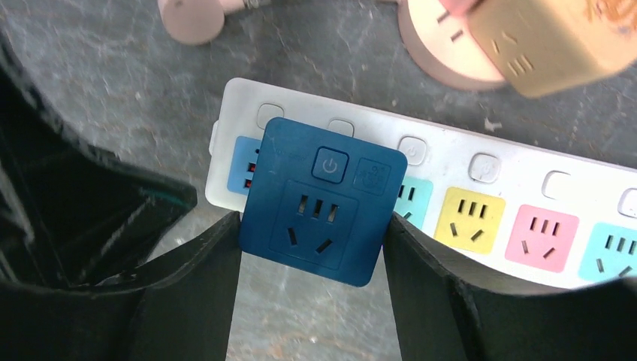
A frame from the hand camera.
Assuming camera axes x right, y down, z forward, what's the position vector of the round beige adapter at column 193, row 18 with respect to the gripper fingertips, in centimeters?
(-7.2, -11.4, 4.4)
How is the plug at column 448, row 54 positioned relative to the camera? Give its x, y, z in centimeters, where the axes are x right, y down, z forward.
(7.3, -7.1, 18.1)
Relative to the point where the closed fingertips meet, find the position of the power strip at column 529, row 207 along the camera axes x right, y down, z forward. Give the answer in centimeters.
(12.2, -0.2, 3.3)
